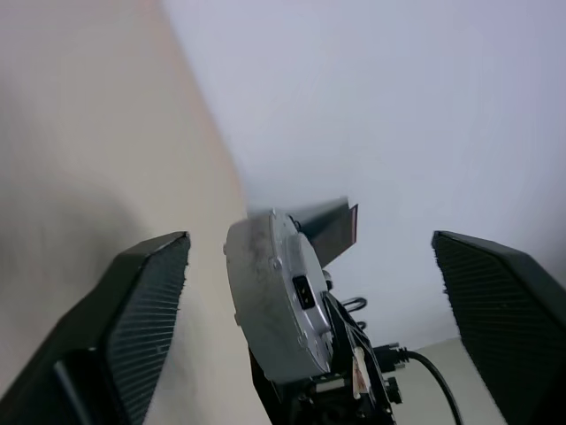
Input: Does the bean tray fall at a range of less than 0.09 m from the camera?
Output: not visible
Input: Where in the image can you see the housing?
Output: (275,302)
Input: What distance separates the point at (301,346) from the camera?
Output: 0.114 m
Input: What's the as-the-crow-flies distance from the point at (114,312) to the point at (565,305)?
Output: 0.081 m
